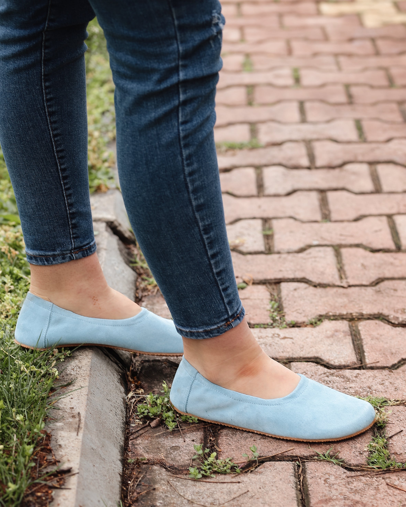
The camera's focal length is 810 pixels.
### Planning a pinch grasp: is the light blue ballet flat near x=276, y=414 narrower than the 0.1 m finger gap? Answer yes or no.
Yes.

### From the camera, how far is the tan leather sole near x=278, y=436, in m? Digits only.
0.957

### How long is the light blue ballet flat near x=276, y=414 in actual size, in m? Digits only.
0.240

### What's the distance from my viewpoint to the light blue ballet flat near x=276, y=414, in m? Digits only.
0.949

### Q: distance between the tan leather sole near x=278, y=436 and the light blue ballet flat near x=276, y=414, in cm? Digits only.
3.0

